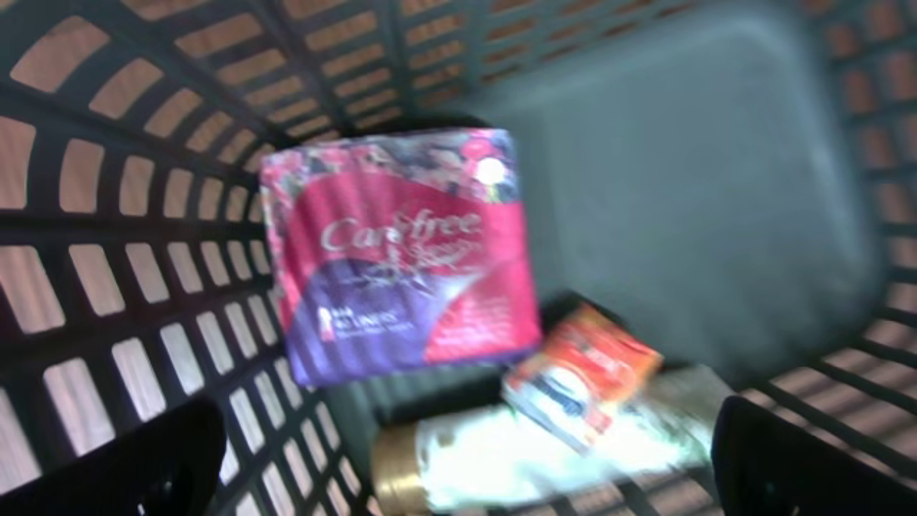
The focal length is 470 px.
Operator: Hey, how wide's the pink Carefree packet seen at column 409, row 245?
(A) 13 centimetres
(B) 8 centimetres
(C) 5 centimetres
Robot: A
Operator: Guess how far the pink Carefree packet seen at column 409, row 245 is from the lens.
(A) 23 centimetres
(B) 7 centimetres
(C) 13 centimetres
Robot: A
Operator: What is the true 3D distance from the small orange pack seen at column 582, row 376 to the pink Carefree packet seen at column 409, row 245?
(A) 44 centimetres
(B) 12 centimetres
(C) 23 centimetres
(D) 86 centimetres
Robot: B
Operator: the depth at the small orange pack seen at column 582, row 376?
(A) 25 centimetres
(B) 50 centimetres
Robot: A
